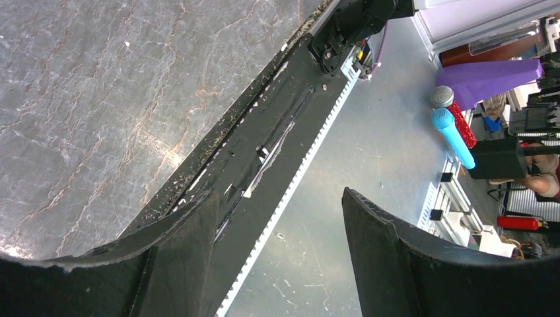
Which is the far one, point (323, 75) or point (206, 65)?
A) point (206, 65) B) point (323, 75)

B

quick q: point (527, 95) farther from cam than point (267, 142)?
A) No B) Yes

B

How far is point (136, 198) from where the picture was taken?
A) 292 mm B) 151 mm C) 79 mm D) 41 mm

A

Estimate how far from the lens point (234, 40) is.
A) 377 mm B) 237 mm

A

So how far away from us is point (16, 156) in this picture?
A) 237 mm B) 387 mm

A

What is the distance between point (136, 198) and point (16, 156), measured point to point?
A) 24 mm B) 205 mm C) 100 mm D) 49 mm

C

